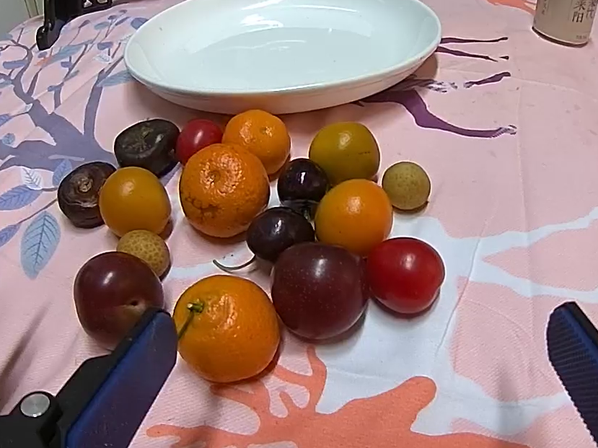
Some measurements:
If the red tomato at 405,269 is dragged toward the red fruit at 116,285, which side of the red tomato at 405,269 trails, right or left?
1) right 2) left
1

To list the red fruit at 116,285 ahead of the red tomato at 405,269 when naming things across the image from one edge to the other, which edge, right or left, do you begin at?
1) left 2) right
1

